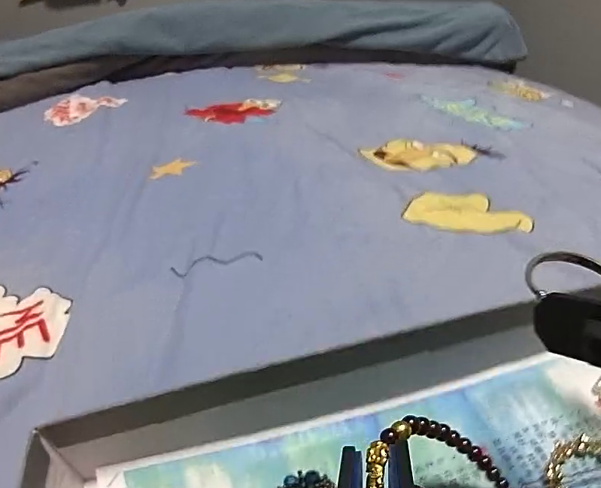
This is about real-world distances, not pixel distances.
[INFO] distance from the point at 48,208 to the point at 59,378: 22.9 cm
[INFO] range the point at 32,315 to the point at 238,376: 16.5 cm
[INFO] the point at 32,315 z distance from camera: 24.5 cm
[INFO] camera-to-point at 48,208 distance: 37.7 cm
